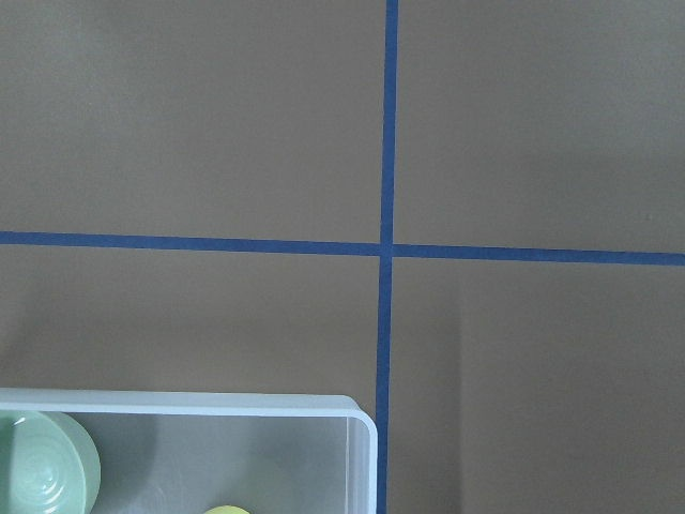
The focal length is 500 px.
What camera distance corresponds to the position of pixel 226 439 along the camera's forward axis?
37.5cm

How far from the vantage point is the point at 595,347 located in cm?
38.0

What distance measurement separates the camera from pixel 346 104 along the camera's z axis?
401 mm

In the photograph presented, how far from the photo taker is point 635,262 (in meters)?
0.386

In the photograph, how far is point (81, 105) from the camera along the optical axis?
40.3cm

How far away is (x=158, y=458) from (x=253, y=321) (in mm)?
124

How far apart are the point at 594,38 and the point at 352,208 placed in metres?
0.242

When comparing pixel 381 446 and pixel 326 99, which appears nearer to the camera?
pixel 381 446

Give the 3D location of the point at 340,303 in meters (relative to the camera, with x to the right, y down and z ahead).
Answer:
(-0.002, 0.034, 0.385)

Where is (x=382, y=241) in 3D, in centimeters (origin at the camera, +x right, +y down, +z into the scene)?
(3.1, -1.4, 39.0)

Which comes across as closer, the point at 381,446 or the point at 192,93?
the point at 381,446

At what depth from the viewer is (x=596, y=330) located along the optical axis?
38.1 cm

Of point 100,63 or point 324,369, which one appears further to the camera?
point 100,63

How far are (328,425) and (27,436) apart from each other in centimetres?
22.9

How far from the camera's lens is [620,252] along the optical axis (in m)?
0.387

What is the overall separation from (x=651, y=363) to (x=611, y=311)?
4.9cm

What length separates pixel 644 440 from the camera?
0.373m

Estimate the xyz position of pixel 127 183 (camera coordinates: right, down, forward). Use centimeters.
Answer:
(-17.1, -6.1, 39.6)

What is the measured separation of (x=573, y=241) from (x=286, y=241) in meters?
0.224

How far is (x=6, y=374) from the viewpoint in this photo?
1.255 feet

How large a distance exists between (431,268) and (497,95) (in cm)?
14.9
